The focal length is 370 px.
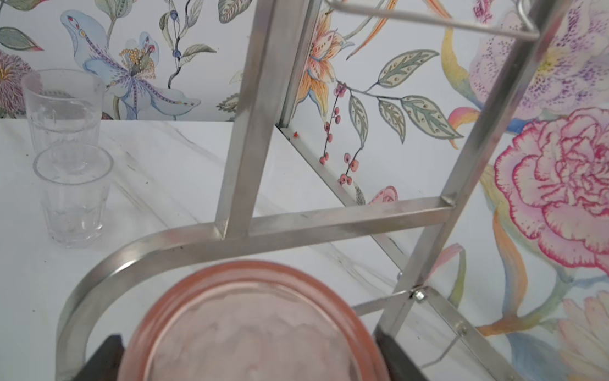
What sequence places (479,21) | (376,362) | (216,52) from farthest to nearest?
(216,52), (479,21), (376,362)

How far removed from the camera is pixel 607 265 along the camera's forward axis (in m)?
0.34

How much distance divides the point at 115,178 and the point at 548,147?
1.436ft

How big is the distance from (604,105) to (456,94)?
126 millimetres

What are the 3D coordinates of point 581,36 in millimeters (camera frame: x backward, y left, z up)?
(-338, -226, 123)

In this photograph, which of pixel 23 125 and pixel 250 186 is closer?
pixel 250 186

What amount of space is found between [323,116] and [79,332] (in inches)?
20.15

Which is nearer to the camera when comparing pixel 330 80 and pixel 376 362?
pixel 376 362

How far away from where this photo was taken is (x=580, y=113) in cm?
34.7

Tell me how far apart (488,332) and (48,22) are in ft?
2.08

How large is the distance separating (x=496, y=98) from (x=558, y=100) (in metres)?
0.17

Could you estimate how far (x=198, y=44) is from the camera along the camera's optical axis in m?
0.56

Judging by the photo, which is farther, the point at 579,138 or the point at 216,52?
the point at 216,52

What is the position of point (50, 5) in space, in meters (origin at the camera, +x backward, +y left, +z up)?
(-0.431, 0.346, 0.236)

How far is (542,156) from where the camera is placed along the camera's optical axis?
371 millimetres

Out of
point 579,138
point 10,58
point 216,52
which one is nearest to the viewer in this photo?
point 579,138

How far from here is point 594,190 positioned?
34.5 cm

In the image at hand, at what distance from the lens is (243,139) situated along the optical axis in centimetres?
14.1

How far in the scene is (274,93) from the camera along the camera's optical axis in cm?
13.6

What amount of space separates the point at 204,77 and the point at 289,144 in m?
0.18

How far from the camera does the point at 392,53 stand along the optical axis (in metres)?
0.49

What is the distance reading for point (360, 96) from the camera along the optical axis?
547 millimetres

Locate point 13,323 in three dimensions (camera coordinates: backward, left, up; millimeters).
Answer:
(-250, 213, -91)
